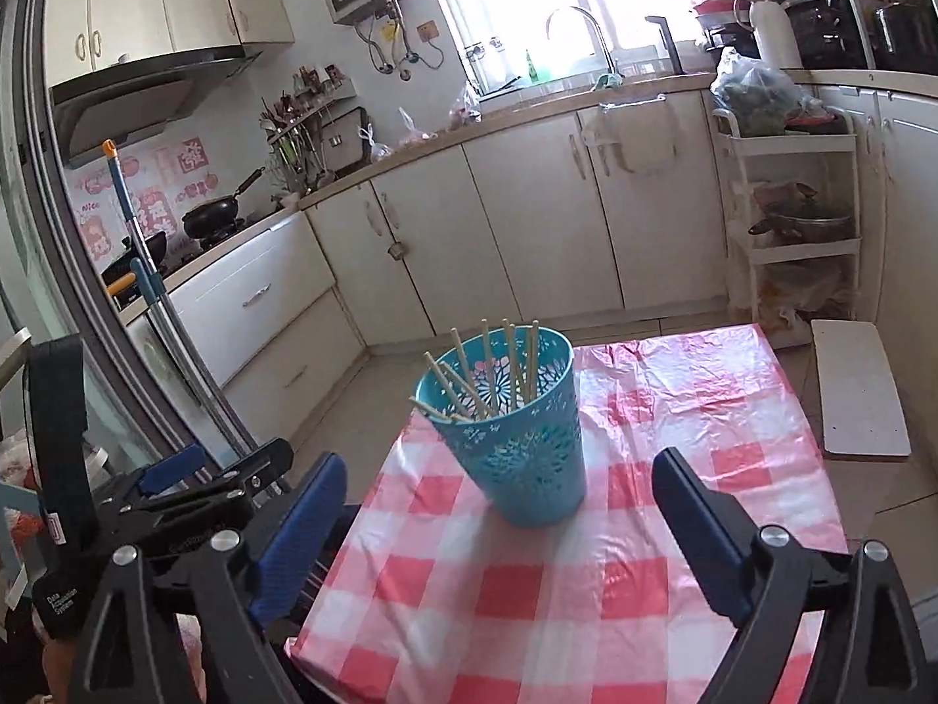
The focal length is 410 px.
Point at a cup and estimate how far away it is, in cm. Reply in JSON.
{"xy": [527, 445], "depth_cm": 29.6}
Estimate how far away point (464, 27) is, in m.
1.367
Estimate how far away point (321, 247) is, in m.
1.488
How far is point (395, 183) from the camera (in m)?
1.267
